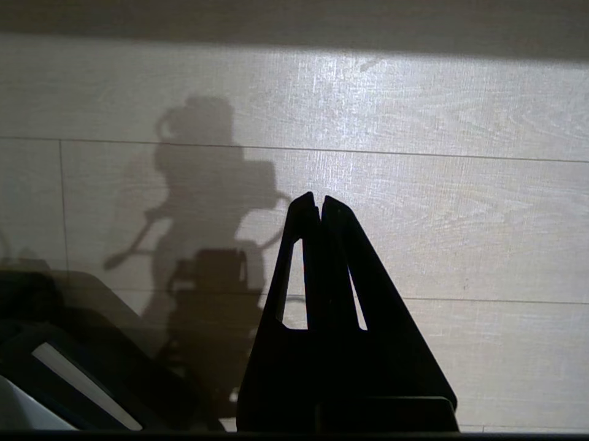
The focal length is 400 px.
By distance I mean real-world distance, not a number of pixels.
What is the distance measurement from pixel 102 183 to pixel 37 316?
0.579 feet

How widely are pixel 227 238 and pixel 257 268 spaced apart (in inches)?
2.20

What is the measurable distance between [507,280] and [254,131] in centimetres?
39.3

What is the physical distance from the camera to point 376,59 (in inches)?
18.93

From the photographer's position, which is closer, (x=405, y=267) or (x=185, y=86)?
(x=185, y=86)

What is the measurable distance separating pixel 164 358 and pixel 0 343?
0.260 meters

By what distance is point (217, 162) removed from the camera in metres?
0.499

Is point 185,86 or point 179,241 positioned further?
point 179,241

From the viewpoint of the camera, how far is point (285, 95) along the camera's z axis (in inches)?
19.14

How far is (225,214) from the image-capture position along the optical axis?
51.2 cm

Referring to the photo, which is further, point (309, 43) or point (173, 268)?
point (173, 268)

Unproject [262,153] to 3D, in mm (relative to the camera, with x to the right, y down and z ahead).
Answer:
(-41, -85, 499)

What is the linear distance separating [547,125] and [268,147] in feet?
1.164

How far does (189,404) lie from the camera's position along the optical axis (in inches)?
22.06

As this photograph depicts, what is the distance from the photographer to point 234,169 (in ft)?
1.647

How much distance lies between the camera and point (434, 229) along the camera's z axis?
0.522 m

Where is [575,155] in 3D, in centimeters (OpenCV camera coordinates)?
(36.1, -8.3, 50.9)

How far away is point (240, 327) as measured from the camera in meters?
0.542

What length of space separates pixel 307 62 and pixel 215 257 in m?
0.274

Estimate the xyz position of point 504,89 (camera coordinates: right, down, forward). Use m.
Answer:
(0.260, -0.163, 0.491)

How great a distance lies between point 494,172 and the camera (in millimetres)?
510
